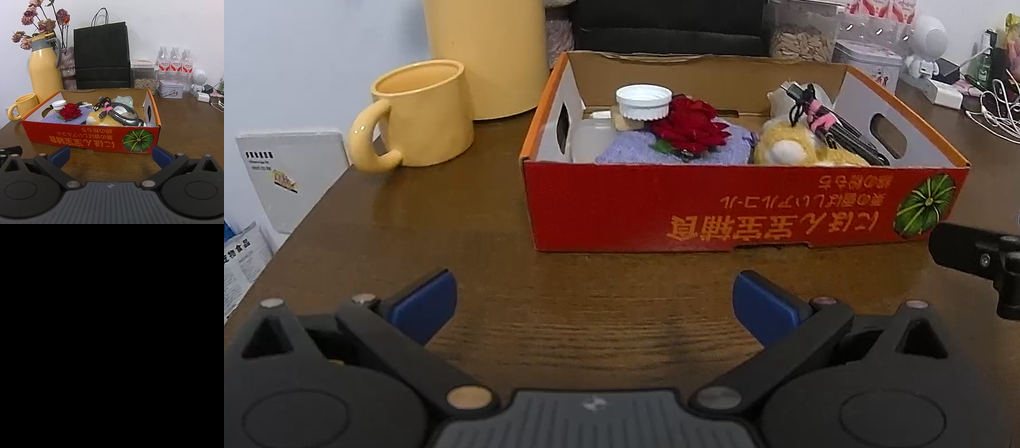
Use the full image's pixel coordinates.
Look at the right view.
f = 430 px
[request] The red rose seen at (689, 129): how wide?
(A) 76 mm (B) 126 mm (C) 209 mm (D) 46 mm
[reply] D
[request] Distance from camera: which is greater, the yellow plush toy seen at (790, 146) or the yellow thermos seen at (480, 1)?
(A) the yellow plush toy (B) the yellow thermos
[reply] B
[request] dist the red rose seen at (689, 129) to the yellow plush toy seen at (790, 146)?
(A) 76 mm (B) 36 mm
[reply] A
[request] Need the farther of the red cardboard box seen at (738, 211) and the red rose seen at (689, 129) from the camera.
(A) the red cardboard box (B) the red rose
[reply] B
